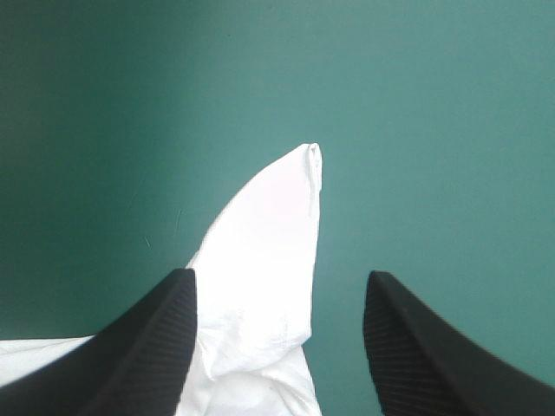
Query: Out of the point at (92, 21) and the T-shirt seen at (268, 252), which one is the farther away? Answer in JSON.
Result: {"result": "point at (92, 21)"}
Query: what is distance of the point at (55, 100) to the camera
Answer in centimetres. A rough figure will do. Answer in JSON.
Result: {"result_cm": 39}
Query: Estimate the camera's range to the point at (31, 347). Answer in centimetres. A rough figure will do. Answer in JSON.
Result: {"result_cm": 34}
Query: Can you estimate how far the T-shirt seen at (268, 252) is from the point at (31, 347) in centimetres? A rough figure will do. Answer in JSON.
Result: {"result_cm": 20}
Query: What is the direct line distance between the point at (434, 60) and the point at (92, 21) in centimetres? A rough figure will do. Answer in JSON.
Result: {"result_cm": 32}
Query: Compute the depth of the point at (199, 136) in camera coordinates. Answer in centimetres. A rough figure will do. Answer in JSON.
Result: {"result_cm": 38}
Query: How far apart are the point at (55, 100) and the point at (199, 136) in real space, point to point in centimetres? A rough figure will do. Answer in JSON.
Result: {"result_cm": 13}
